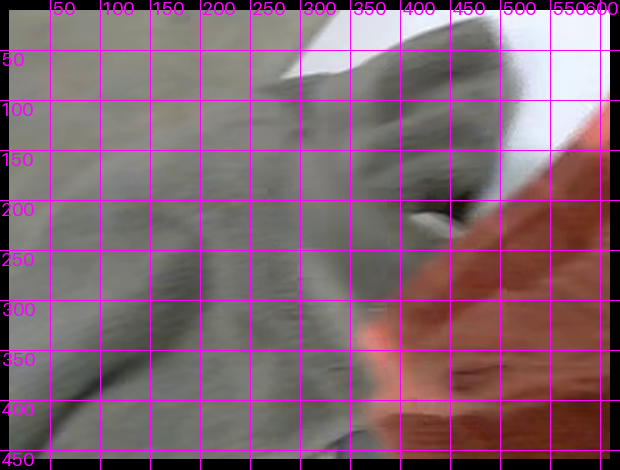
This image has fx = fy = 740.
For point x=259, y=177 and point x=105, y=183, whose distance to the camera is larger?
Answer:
point x=105, y=183
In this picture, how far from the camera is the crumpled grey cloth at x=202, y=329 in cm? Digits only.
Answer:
30.3
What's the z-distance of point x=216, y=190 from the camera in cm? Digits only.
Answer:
27.3
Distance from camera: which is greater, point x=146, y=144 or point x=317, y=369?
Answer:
point x=146, y=144
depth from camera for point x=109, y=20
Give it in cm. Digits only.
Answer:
60.3
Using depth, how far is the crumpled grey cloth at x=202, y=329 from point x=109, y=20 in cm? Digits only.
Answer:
38.7
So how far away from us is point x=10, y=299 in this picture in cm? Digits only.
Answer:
34.3
